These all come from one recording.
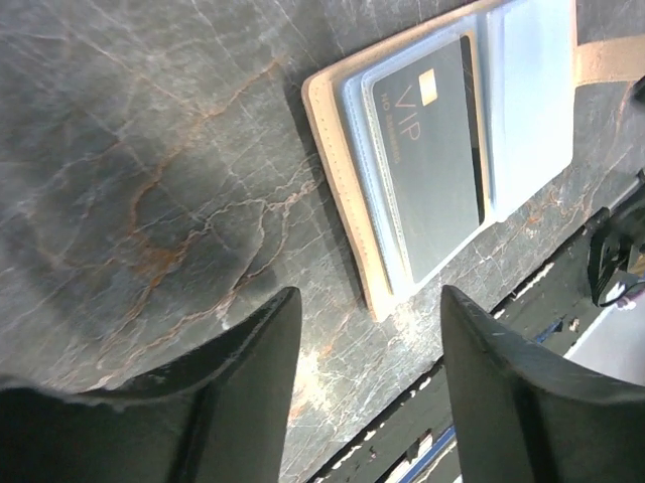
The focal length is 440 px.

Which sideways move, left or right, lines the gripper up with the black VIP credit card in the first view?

Right.

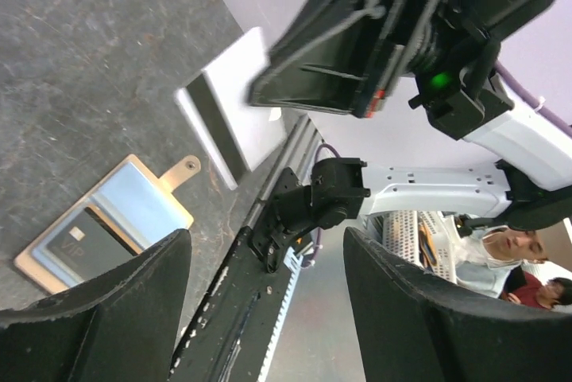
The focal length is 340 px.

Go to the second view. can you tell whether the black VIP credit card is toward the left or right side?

Left.

